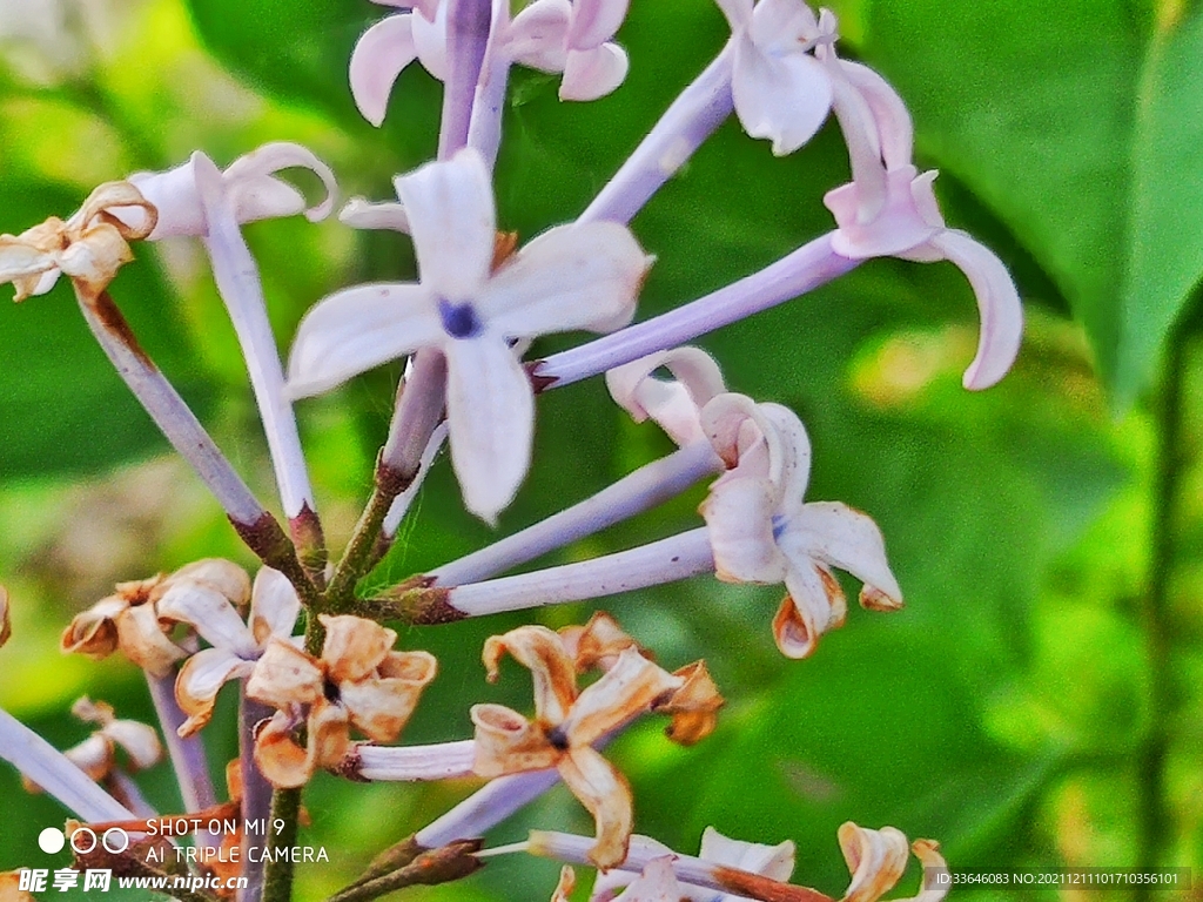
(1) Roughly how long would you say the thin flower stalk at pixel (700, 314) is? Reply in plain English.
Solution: Maybe 0.5 inches.
